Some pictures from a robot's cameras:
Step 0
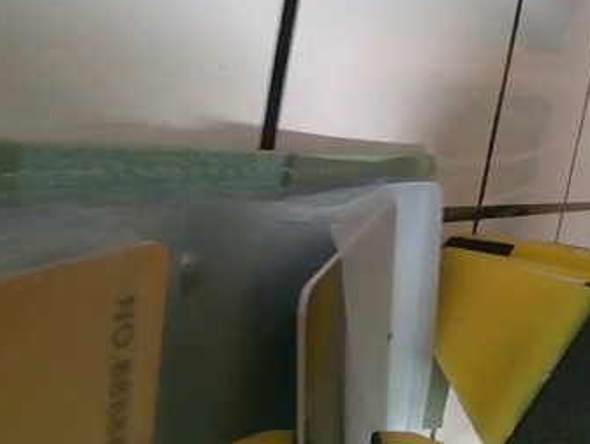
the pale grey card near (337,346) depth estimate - 101 mm
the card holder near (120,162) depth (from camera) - 81 mm
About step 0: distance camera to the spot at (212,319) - 94 mm
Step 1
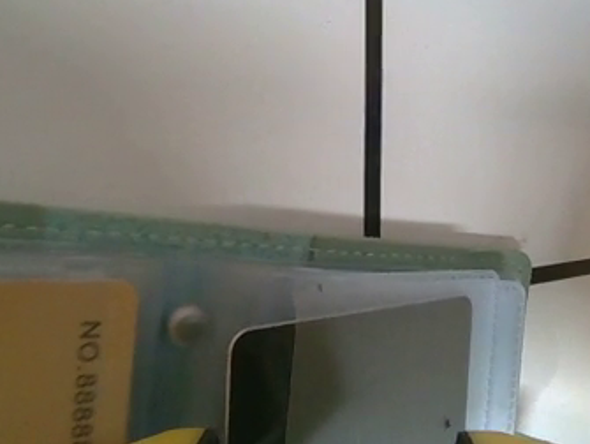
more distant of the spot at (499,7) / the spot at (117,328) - the spot at (499,7)
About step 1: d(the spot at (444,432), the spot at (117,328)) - 75 mm
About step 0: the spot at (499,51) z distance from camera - 176 mm
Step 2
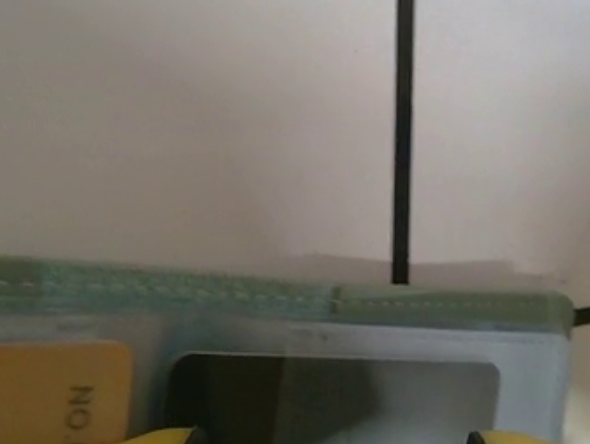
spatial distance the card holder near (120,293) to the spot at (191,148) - 23 mm
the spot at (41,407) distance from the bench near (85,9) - 51 mm
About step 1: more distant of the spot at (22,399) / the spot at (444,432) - the spot at (444,432)
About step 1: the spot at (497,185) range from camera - 147 mm
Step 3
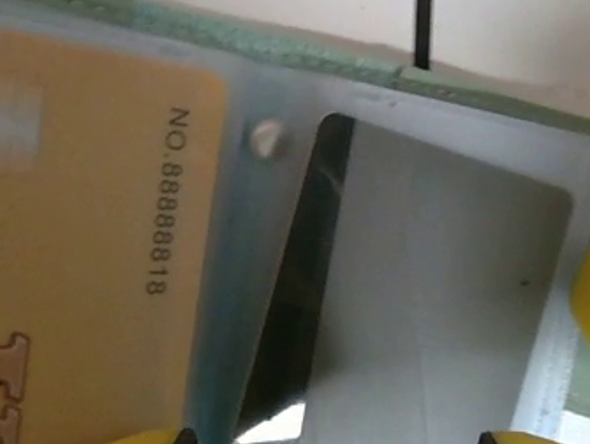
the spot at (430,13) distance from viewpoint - 121 mm
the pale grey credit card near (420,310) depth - 119 mm
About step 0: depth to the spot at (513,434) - 122 mm
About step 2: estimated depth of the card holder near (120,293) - 96 mm
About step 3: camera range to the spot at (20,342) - 86 mm
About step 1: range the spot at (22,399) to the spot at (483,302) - 91 mm
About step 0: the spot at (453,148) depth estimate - 165 mm
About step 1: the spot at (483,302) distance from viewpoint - 144 mm
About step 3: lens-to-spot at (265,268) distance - 104 mm
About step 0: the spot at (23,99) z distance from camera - 71 mm
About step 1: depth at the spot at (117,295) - 98 mm
